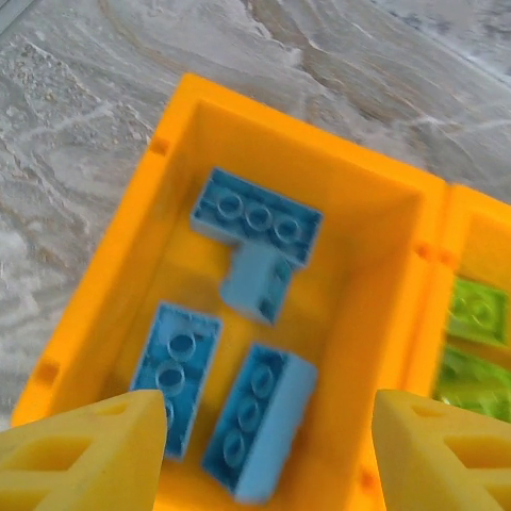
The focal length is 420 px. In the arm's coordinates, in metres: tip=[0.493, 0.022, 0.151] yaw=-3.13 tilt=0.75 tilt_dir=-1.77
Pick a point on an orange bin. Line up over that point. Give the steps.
Orange bin: at (353, 306)
Going straight down, the gripper lands at: (221, 393)
Gap right in the picture: about 0.061 m
Gap up in the picture: about 0.041 m
Picture right, in the arm's axes = (cos(yaw), sin(yaw)) = (cos(-3.13), sin(-3.13)) = (-1.000, -0.012)
Picture up, in the arm's axes = (-sin(yaw), cos(yaw)) = (0.012, -1.000)
Move = gap right * picture right + gap up * picture up = 0.061 * (-1.000, -0.012) + 0.041 * (0.012, -1.000) = (-0.061, -0.042) m
New position = tip + move = (0.493, 0.022) + (-0.061, -0.042) = (0.432, -0.020) m
Distance to move = sqrt((-0.061)^2 + (-0.042)^2) = 0.074 m
Lined up already (within 0.02 m)? 0.074 >= 0.02, so no
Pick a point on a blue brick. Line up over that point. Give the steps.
Blue brick: at (261, 417)
Going straight down, the gripper lands at: (221, 393)
Gap right in the picture: about 0.016 m
Gap up in the picture: about -0.009 m
Picture right, in the arm's axes = (cos(yaw), sin(yaw)) = (cos(-3.13), sin(-3.13)) = (-1.000, -0.012)
Picture up, in the arm's axes = (-sin(yaw), cos(yaw)) = (0.012, -1.000)
Move = gap right * picture right + gap up * picture up = 0.016 * (-1.000, -0.012) + (-0.009) * (0.012, -1.000) = (-0.016, 0.009) m
New position = tip + move = (0.493, 0.022) + (-0.016, 0.009) = (0.477, 0.031) m
Distance to move = sqrt((-0.016)^2 + 0.009^2) = 0.018 m
Lined up already (within 0.02 m)? 0.018 < 0.02, so yes
